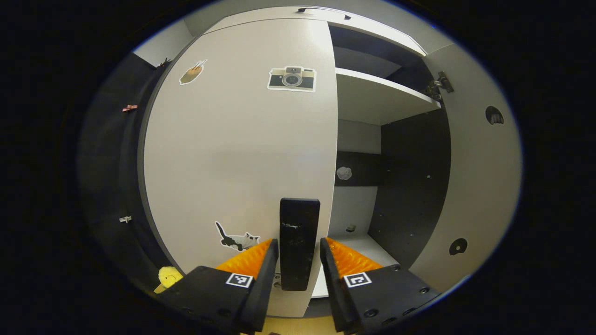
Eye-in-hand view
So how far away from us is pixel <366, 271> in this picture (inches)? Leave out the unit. 2.7
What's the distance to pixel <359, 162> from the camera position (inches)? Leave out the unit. 17.7
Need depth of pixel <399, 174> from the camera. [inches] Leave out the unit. 13.5
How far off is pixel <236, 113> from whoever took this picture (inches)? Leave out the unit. 5.3
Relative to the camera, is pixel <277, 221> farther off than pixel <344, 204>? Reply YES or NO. NO
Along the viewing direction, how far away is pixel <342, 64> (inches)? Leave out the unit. 12.5
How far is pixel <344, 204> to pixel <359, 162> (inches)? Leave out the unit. 6.6
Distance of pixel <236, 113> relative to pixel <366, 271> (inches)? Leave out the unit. 7.5
